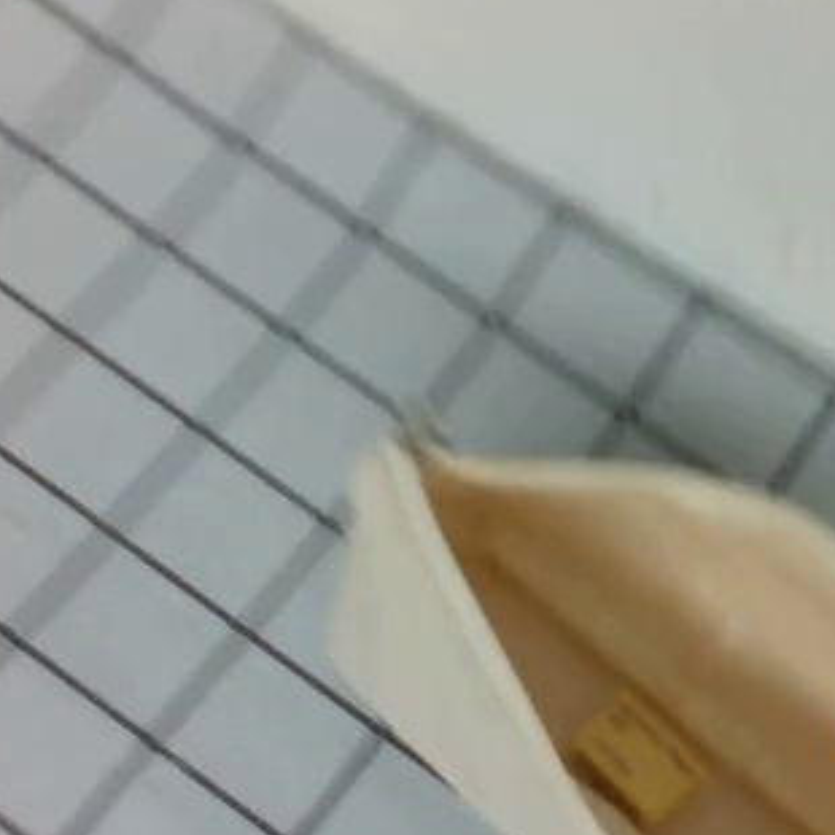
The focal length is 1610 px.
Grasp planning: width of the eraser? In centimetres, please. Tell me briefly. The width of the eraser is 2.4 cm.
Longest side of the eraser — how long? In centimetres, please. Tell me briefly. In the real world, the longest dimension of the eraser is about 3.5 cm.
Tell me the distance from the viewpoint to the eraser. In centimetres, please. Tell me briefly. The distance from the camera to the eraser is 45.8 cm.
